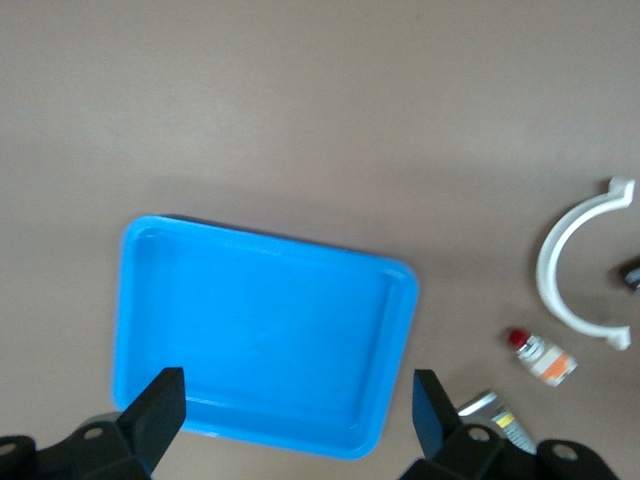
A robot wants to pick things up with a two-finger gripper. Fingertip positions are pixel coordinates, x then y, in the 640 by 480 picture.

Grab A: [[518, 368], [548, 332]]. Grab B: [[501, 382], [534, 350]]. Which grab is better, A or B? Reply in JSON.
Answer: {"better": "A", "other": "finger_hits_object"}

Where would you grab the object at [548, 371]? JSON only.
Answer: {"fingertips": [[519, 370], [552, 334]]}

